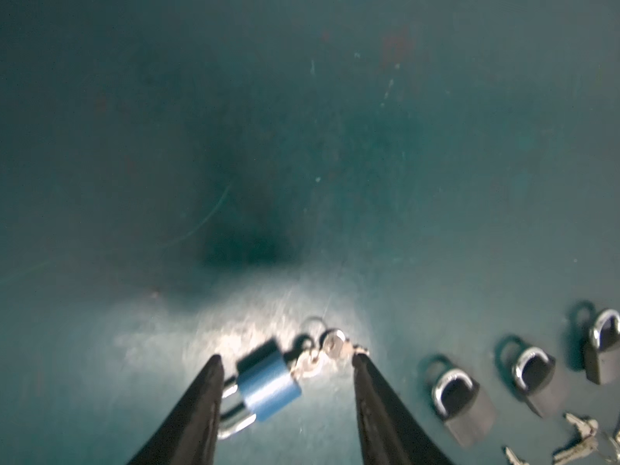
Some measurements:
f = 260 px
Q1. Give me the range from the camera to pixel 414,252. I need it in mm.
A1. 151 mm

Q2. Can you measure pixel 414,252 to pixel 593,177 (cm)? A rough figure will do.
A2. 13 cm

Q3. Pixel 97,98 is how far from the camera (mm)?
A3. 92 mm

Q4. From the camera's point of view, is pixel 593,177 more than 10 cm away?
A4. yep

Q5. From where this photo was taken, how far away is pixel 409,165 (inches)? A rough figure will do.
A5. 6 in

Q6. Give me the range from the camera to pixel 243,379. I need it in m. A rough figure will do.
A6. 0.13 m

